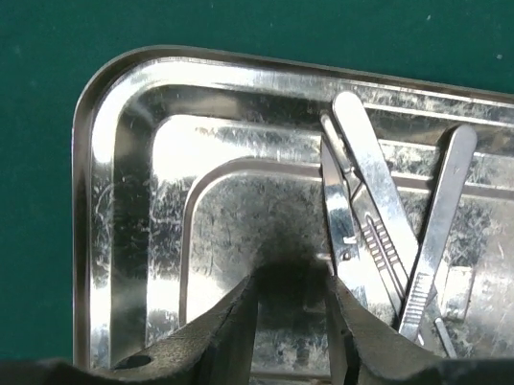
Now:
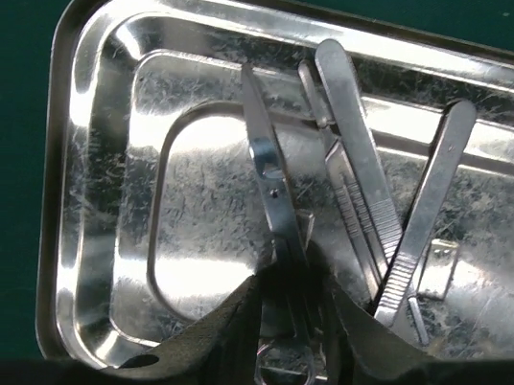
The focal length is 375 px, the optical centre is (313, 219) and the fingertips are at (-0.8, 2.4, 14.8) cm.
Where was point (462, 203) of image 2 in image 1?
[474, 231]
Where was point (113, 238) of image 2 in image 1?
[142, 302]
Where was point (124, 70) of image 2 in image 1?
[142, 138]
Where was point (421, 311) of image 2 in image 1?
[447, 333]
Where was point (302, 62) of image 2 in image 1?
[323, 113]
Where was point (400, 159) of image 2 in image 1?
[415, 197]
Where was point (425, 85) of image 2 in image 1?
[432, 128]
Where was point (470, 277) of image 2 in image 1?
[486, 296]
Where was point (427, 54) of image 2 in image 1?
[431, 100]
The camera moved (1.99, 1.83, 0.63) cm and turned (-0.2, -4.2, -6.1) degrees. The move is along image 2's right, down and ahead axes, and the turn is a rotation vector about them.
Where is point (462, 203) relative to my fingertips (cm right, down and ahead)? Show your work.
Match in image 1: (474, 231)
Lens distortion: small
Corrected for the turn = (474, 231) rotated by (0.2, 4.2, 6.1) degrees = (505, 249)
Parallax in y = 249 - 203 = 46 px
Pixels from centre = 249 - 219 = 30 px
Depth = (focal length * move down - pixels from centre * move ahead) / parallax = (375 * 1.83 - 30 * 0.63) / 46 = (686.25 - 18.9) / 46 = 667.35 / 46 = 14.5 cm
Right of the camera = (x - centre x) * depth / focal length = (462 - 313) * 14.5 / 375 = 5.8 cm
Down from the camera = (y - centre y) * depth / focal length = (203 - 219) * 14.5 / 375 = -0.6 cm
From the fingertips = (right, down, depth) - fingertips = (5.8, -0.6, 14.5) - (-0.8, 2.4, 14.8) = (6.6, -3.0, -0.3) cm
Between the fingers? no
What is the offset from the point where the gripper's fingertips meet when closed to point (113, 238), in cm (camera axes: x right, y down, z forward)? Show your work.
Match in image 1: (142, 302)
Lens distortion: small
Corrected for the turn = (142, 302) rotated by (0.2, 4.2, 6.1) degrees = (167, 281)
Parallax in x = 167 - 113 = 54 px
Pixels from centre = 167 - 313 = -146 px
Depth = (focal length * move right - pixels from centre * move ahead) / parallax = (375 * 1.99 - (-146) * 0.63) / 54 = (746.25 - (-91.98)) / 54 = 838.23 / 54 = 15.5 cm
Right of the camera = (x - centre x) * depth / focal length = (113 - 313) * 15.5 / 375 = -8.3 cm
Down from the camera = (y - centre y) * depth / focal length = (238 - 219) * 15.5 / 375 = 0.8 cm
From the fingertips = (right, down, depth) - fingertips = (-8.3, 0.8, 15.5) - (-0.8, 2.4, 14.8) = (-7.5, -1.6, 0.7) cm
Between the fingers? no
